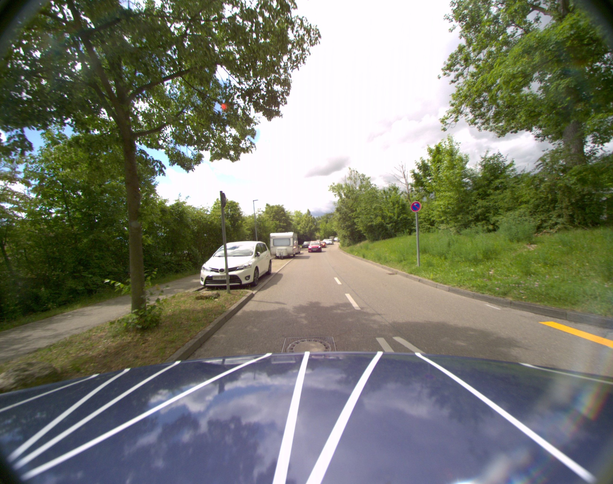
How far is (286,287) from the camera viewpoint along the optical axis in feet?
26.3

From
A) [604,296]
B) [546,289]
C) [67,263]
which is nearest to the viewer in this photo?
[604,296]

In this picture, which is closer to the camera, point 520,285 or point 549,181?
point 520,285

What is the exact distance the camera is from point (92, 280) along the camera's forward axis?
22.4 feet

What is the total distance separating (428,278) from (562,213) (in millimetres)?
6529

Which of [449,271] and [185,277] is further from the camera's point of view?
[185,277]

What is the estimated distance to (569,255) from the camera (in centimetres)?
658

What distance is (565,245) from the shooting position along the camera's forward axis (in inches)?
274

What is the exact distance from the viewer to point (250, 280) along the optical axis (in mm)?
7046

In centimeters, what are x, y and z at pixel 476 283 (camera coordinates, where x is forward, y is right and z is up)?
(614, 481, -112)

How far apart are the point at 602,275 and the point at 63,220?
14.5 metres

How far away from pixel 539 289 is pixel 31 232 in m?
12.8

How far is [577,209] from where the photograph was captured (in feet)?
27.5

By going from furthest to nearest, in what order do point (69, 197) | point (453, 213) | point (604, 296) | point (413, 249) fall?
point (453, 213)
point (413, 249)
point (69, 197)
point (604, 296)

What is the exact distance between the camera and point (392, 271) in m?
10.3

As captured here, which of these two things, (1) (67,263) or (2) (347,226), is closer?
(1) (67,263)

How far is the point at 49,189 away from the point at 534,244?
52.8 feet

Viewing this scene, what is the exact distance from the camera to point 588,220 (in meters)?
8.12

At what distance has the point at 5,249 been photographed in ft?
16.8

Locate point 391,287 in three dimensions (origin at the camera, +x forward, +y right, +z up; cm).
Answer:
(767, 299, -153)

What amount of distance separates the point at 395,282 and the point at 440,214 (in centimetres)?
1028

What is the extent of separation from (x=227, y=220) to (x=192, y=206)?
3.50m

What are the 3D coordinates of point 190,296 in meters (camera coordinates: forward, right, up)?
(6.82, -3.73, -1.64)
